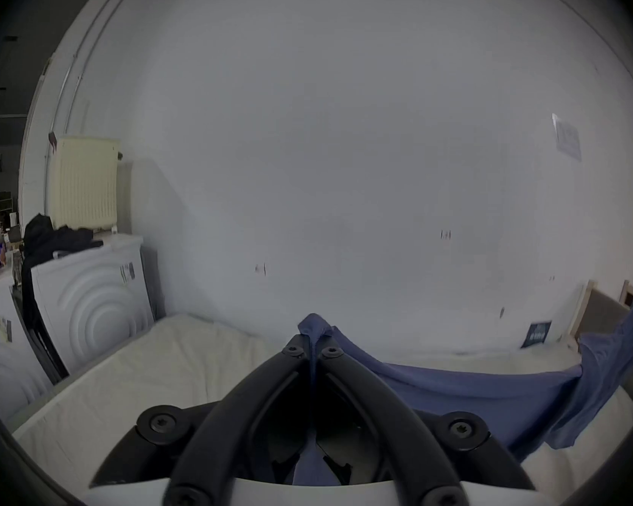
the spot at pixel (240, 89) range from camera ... 65cm
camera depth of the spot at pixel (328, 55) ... 55cm
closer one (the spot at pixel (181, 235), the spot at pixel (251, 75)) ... the spot at pixel (251, 75)
